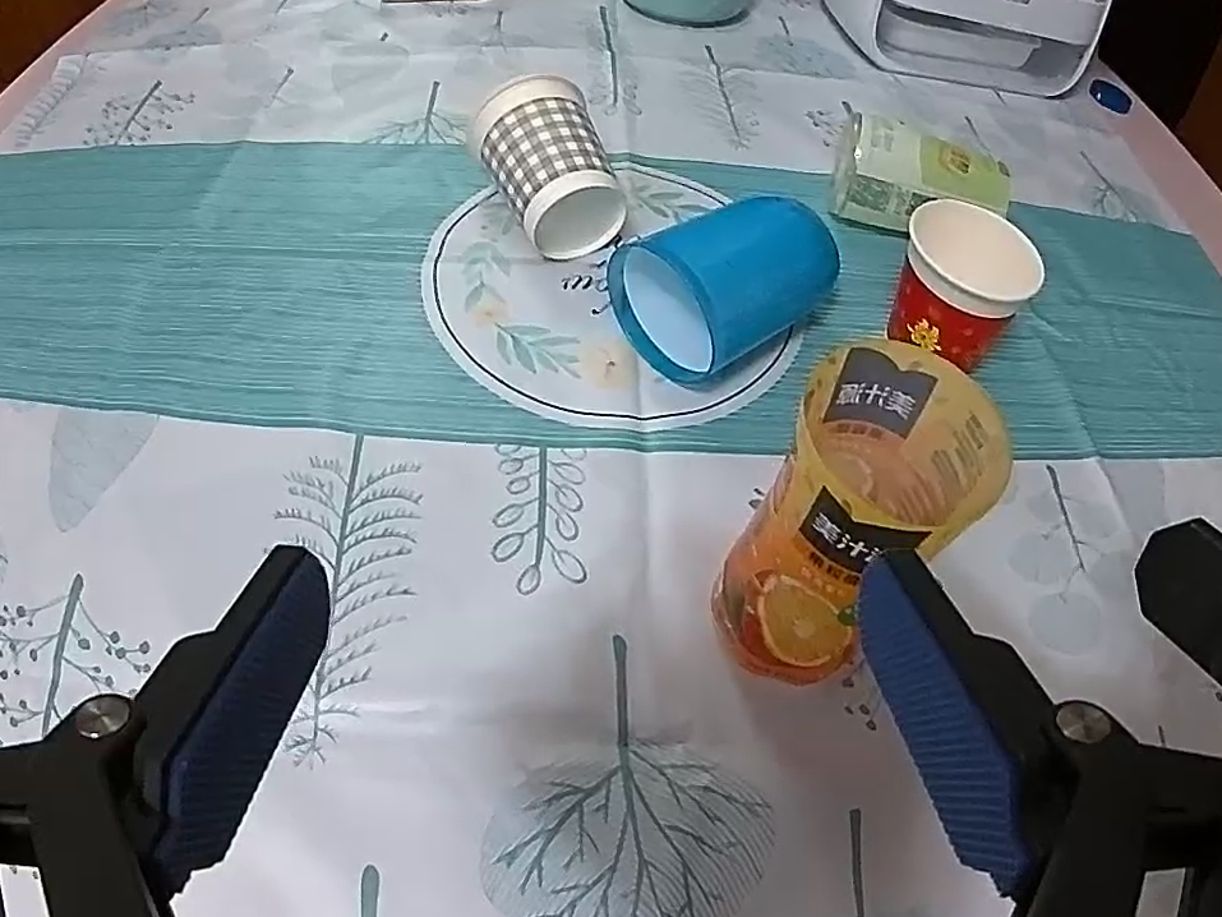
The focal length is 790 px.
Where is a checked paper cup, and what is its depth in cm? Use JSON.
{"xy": [547, 164], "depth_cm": 38.6}
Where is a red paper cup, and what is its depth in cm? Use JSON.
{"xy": [963, 284], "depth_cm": 31.6}
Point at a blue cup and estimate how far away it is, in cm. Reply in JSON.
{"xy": [725, 284], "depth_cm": 33.5}
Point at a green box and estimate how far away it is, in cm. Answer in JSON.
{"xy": [926, 164], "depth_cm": 41.5}
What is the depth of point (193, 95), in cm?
52.0
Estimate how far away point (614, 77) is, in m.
0.56
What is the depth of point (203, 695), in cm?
7.7
